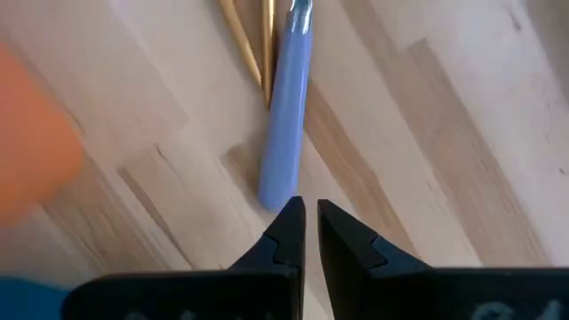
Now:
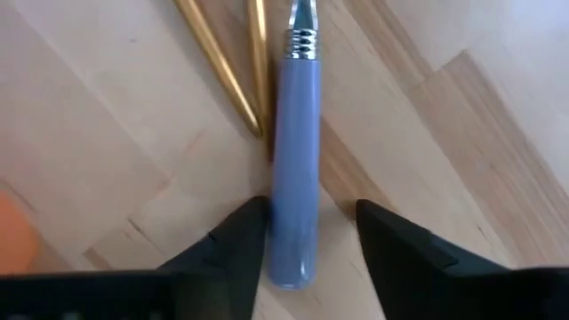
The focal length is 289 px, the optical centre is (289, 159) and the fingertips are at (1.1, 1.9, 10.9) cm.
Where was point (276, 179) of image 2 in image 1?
[271, 123]
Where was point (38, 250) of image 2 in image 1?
[84, 165]
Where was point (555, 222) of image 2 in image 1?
[487, 183]
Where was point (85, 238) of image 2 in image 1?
[121, 161]
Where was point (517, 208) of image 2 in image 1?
[459, 171]
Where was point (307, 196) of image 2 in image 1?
[293, 137]
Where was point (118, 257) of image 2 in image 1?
[144, 177]
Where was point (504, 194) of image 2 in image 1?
[448, 155]
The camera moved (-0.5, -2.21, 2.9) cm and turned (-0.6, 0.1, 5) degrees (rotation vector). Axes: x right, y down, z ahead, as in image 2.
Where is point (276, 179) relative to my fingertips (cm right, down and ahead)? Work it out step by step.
Match in image 1: (271, 123)
Lens distortion: small
With the camera's turn undone = (271, 123) rotated by (0.6, -0.1, -5) degrees = (267, 122)
Shift in y = 122 - 179 = -57 px
Pixels from centre = 122 - 159 = -37 px
Depth = (focal length * move down - pixels from centre * move ahead) / shift = (289 * (-2.21) - (-37) * 2.9) / (-57) = (-638.69 - (-107.3)) / (-57) = -531.39 / (-57) = 9.3 cm
Right of the camera = (x - centre x) * depth / focal length = (276 - 289) * 9.3 / 289 = -0.4 cm
Down from the camera = (y - centre y) * depth / focal length = (179 - 159) * 9.3 / 289 = 0.6 cm
Offset = (right, down, depth) - fingertips = (-0.4, 0.6, 9.3) - (1.1, 1.9, 10.9) = (-1.5, -1.3, -1.6) cm
Would closing now pinch that exact spot? maybe
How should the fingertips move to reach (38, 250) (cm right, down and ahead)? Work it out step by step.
Match in image 1: (84, 165)
Lens distortion: small
With the camera's turn undone = (84, 165) rotated by (0.6, -0.1, -5) degrees = (85, 180)
Shift in y = 180 - 250 = -70 px
Pixels from centre = 180 - 159 = 21 px
Depth = (focal length * move down - pixels from centre * move ahead) / shift = (289 * (-2.21) - 21 * 2.9) / (-70) = (-638.69 - 60.9) / (-70) = -699.59 / (-70) = 10.0 cm
Right of the camera = (x - centre x) * depth / focal length = (38 - 289) * 10.0 / 289 = -8.7 cm
Down from the camera = (y - centre y) * depth / focal length = (250 - 159) * 10.0 / 289 = 3.1 cm
Offset = (right, down, depth) - fingertips = (-8.7, 3.1, 10.0) - (1.1, 1.9, 10.9) = (-9.8, 1.2, -0.9) cm
Would closing now pinch that exact spot? no
